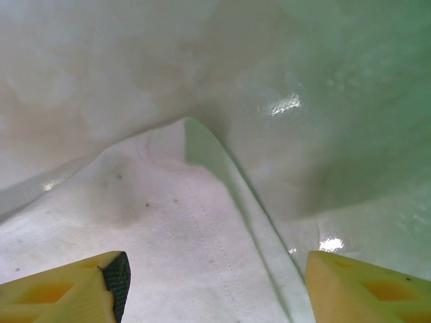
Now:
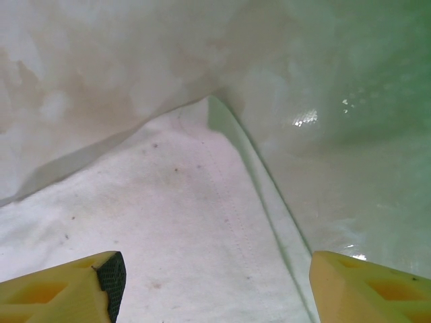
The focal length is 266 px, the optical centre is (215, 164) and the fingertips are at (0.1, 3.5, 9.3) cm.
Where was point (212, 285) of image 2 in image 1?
out of view
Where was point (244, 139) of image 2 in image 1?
[231, 166]
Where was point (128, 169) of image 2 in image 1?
[86, 207]
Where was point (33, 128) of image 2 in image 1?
out of view
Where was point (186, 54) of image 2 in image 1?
[154, 61]
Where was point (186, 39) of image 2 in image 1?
[153, 41]
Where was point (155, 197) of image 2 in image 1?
[122, 238]
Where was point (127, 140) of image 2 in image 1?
[82, 172]
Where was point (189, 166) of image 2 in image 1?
[163, 200]
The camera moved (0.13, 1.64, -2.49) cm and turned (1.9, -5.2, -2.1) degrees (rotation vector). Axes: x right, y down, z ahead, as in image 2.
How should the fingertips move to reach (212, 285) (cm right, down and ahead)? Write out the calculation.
Match in image 1: out of view, so can't triangulate
Estimated depth ≈ 14.7 cm
Right of the camera = (x − centre x) × depth / focal length = (212 − 215) × 14.7 / 266 = -0.2 cm
Down from the camera = (y − centre y) × depth / focal length = (285 − 164) × 14.7 / 266 = 6.7 cm
Offset = (right, down, depth) − fingertips = (-0.2, 6.7, 14.7) − (0.1, 3.5, 9.3) = (-0.3, 3.2, 5.4) cm
Is that point where the fingertips would close? no
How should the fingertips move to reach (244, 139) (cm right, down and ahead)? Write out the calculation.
Match in image 1: (231, 166)
Lens distortion: small
Without the rotation = (231, 166) rotated by (-1.9, 5.2, 2.1) degrees = (255, 176)
Shift in y = 176 − 139 = 37 px
Pixels from centre = 176 − 164 = 12 px
Depth = (focal length × move down − pixels from centre × move ahead) / shift = (266 × 1.64 − 12 × (-2.49)) / 37 = (436.24 − (-29.88)) / 37 = 466.12 / 37 = 12.6 cm
Right of the camera = (x − centre x) × depth / focal length = (244 − 215) × 12.6 / 266 = 1.4 cm
Down from the camera = (y − centre y) × depth / focal length = (139 − 164) × 12.6 / 266 = -1.2 cm
Offset = (right, down, depth) − fingertips = (1.4, -1.2, 12.6) − (0.1, 3.5, 9.3) = (1.3, -4.7, 3.3) cm
Is that point where the fingertips would close? no
